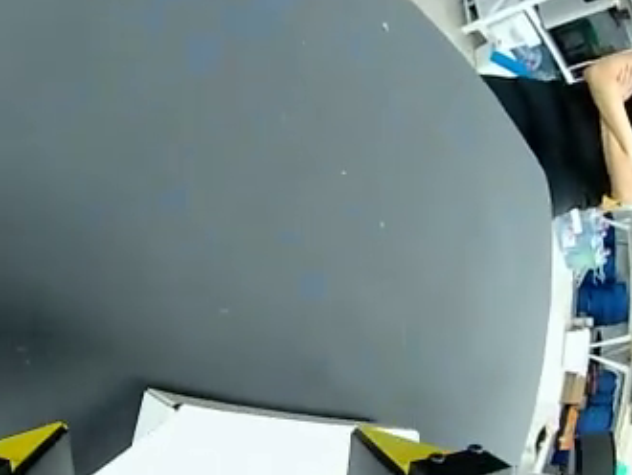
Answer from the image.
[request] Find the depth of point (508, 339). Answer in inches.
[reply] Somewhere near 19.1 inches.
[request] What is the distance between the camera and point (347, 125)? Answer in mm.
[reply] It's 319 millimetres away.
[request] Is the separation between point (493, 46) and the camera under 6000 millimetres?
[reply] yes
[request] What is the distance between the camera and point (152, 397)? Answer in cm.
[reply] The depth is 17.6 centimetres.
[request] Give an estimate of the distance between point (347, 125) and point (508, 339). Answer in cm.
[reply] Roughly 35.9 centimetres in a straight line.
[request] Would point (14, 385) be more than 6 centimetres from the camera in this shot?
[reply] yes
